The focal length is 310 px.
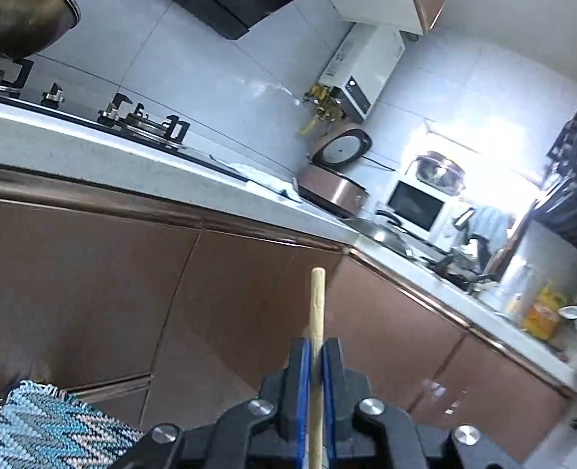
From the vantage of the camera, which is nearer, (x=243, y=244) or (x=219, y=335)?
(x=243, y=244)

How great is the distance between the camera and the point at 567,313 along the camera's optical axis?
0.62 m

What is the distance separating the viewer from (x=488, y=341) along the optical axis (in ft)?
2.33

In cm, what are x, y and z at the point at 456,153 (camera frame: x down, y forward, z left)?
(-42.9, 136.9, -83.4)

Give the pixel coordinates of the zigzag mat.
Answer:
[18,454]

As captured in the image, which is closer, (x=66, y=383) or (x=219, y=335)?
(x=66, y=383)

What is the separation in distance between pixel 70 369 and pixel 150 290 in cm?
18.7

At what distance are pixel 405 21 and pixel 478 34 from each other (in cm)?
78.4

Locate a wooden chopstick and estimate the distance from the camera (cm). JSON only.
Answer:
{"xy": [317, 308], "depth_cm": 12.8}

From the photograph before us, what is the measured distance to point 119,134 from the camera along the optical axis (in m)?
0.38

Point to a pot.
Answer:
(8, 10)

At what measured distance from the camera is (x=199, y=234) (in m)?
0.46

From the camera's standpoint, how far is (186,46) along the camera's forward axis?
798mm

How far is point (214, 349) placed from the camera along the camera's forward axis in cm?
65.4

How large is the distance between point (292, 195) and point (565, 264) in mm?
1269

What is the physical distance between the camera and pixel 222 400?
2.659ft

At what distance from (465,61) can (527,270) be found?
1178mm

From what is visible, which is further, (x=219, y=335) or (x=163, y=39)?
(x=163, y=39)

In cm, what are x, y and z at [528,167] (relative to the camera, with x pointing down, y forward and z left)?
(-36.0, 114.6, -114.6)

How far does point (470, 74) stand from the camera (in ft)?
4.34
